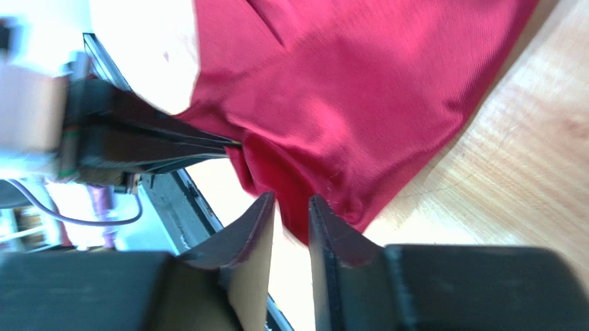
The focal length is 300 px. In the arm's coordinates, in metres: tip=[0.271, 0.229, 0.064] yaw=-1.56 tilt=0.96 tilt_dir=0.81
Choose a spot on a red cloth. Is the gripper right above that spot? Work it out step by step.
Red cloth: at (344, 82)
Where the gripper would land: (352, 175)
Error right in the picture ≈ -0.009 m
Error up in the picture ≈ 0.057 m
Picture right, in the arm's axes = (cos(yaw), sin(yaw)) = (cos(-1.56), sin(-1.56)) = (0.011, -1.000)
Picture up, in the arm's axes = (-sin(yaw), cos(yaw)) = (1.000, 0.011)
Move = error right × picture right + error up × picture up = -0.009 × (0.011, -1.000) + 0.057 × (1.000, 0.011) = (0.057, 0.010) m
New position = tip + move = (0.271, 0.229) + (0.057, 0.010) = (0.328, 0.239) m
Distance to move = √(0.057² + 0.010²) = 0.058 m
Lined up (within 0.02 m)? 0.058 ≥ 0.02, so no
